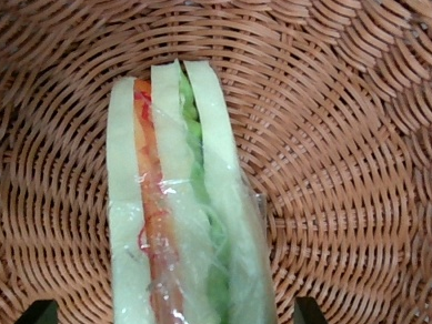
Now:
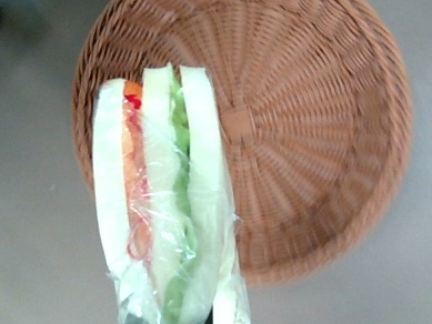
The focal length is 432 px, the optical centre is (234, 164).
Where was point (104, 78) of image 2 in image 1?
out of view
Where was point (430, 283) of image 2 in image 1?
out of view
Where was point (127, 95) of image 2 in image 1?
moved
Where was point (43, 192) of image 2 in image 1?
out of view
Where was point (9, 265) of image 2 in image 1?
out of view
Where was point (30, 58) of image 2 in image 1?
out of view
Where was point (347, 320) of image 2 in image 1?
out of view
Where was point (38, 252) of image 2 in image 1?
out of view
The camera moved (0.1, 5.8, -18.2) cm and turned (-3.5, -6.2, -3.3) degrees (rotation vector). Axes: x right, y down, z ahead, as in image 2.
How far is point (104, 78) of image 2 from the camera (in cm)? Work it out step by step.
In image 1: out of view, so can't triangulate
Estimated depth ≈ 38.9 cm
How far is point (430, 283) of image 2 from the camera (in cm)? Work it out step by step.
In image 1: out of view, so can't triangulate
Estimated depth ≈ 43.2 cm
